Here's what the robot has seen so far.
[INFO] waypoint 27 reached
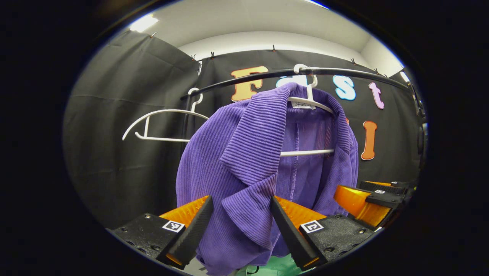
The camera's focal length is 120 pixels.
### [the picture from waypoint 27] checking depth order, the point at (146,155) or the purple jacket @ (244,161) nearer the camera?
The nearer one is the purple jacket @ (244,161).

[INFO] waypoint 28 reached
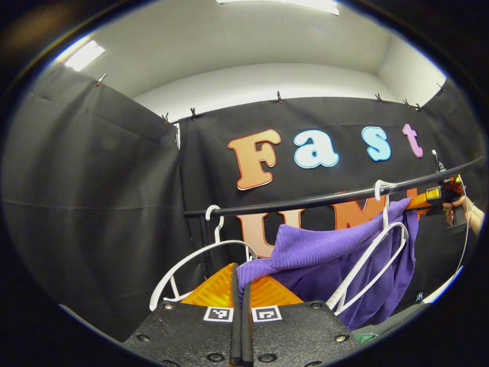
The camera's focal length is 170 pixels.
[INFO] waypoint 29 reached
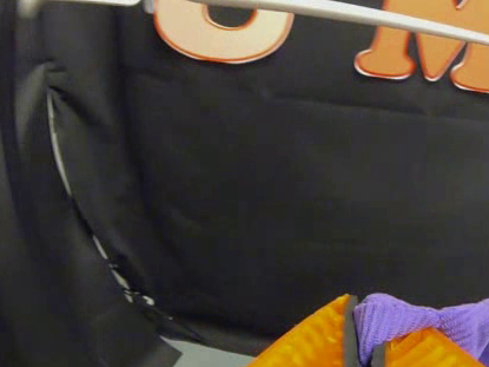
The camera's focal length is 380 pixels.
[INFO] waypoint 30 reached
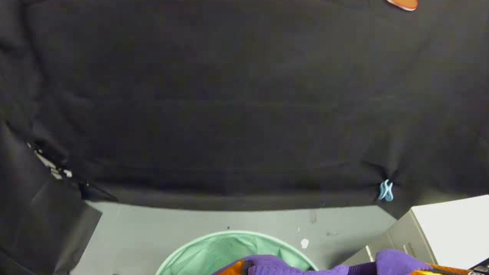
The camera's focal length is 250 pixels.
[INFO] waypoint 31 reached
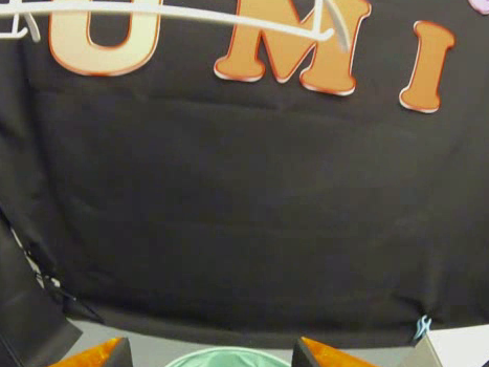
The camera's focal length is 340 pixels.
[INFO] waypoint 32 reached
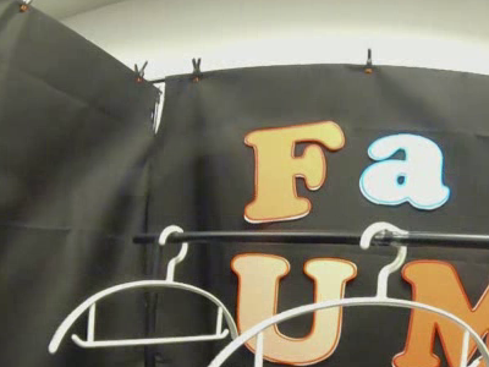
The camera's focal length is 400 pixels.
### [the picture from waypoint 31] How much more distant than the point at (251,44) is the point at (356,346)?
By about 45.7 centimeters.

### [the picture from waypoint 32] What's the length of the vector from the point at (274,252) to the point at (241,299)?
Around 16.3 centimeters, point to point.

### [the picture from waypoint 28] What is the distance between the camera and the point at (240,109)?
90.9 centimeters from the camera.

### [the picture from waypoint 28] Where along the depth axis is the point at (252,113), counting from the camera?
I'd say 88.4 centimeters.

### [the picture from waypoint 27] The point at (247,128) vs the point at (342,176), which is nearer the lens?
The point at (247,128), it seems.

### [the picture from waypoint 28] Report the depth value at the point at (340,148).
It's about 72.7 centimeters away.

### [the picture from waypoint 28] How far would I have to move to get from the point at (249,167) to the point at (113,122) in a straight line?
Just about 70.4 centimeters.

